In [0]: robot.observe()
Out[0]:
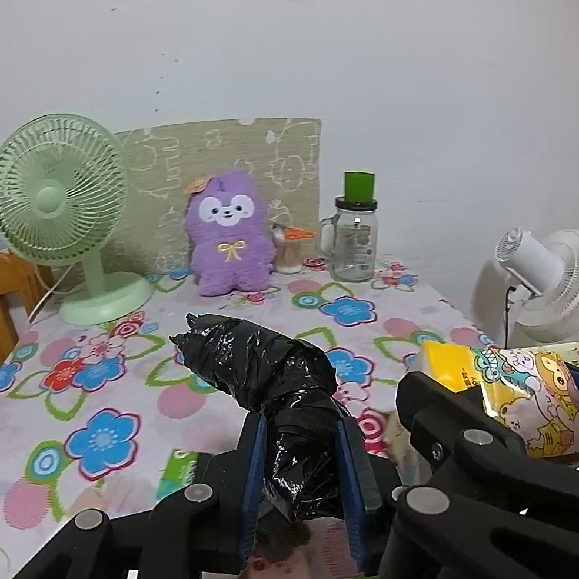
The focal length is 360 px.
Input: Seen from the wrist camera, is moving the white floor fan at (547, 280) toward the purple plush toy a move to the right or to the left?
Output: left
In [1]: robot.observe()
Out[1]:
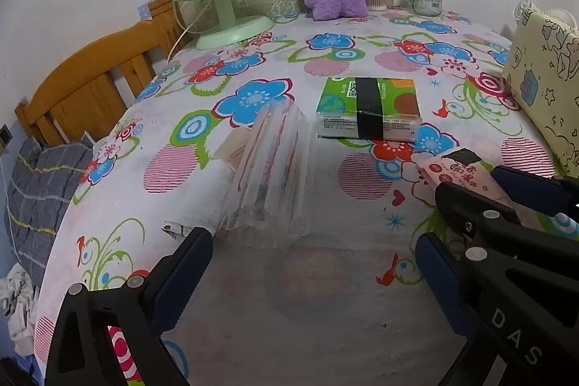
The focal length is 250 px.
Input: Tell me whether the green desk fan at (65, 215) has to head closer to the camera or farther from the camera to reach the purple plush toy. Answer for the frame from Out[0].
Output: farther
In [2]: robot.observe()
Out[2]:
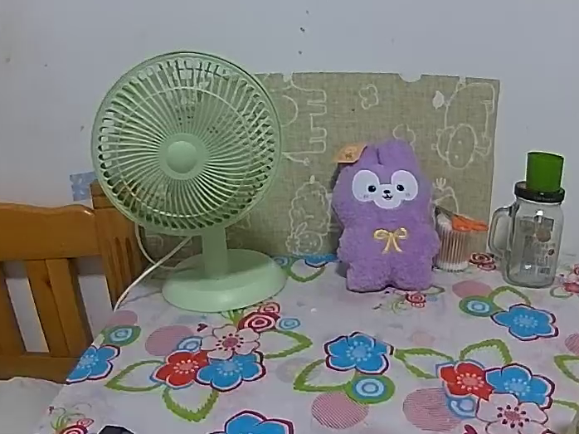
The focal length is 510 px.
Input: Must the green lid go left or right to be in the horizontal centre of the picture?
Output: left
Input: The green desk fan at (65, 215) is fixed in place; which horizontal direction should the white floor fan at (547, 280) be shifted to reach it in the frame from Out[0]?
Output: left
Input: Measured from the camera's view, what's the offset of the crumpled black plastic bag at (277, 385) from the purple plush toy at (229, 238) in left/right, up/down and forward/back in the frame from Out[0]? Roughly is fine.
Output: right 101 millimeters; down 167 millimeters; back 435 millimeters
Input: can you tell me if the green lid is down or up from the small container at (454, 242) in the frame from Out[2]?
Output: up
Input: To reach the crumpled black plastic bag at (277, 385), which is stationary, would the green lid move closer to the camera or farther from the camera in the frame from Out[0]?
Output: closer
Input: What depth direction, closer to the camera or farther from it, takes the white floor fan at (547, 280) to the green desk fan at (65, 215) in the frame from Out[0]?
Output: closer
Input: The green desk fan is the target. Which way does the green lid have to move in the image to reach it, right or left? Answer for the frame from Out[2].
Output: left
